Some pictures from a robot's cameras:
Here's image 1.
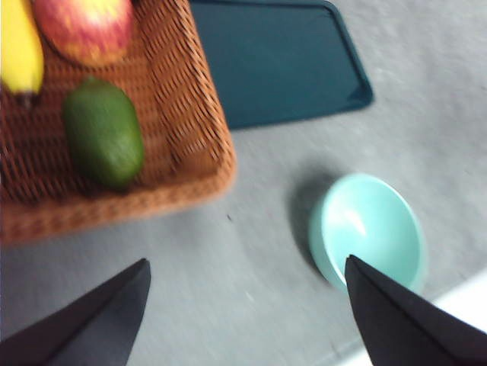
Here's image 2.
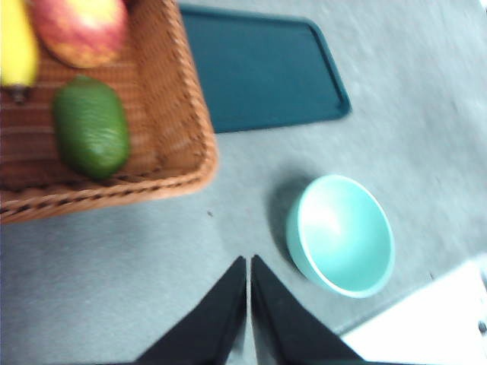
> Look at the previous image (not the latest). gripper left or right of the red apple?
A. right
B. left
A
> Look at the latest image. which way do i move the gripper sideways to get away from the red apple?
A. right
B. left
A
